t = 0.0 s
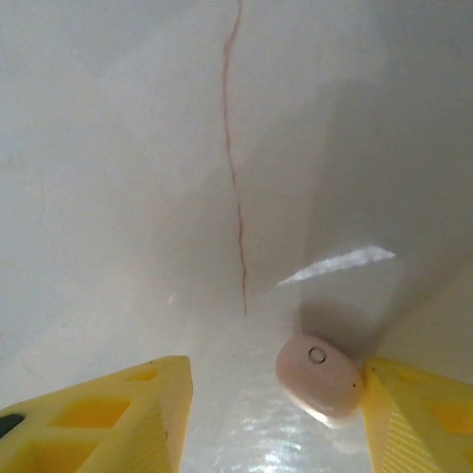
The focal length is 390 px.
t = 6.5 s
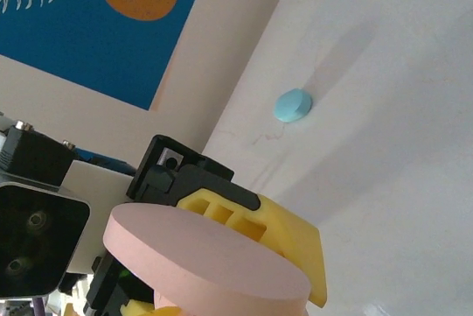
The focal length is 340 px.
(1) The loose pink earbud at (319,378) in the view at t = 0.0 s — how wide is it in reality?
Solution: To fit around the loose pink earbud at (319,378) in the view at t = 0.0 s, the fingers should spread 21 millimeters.
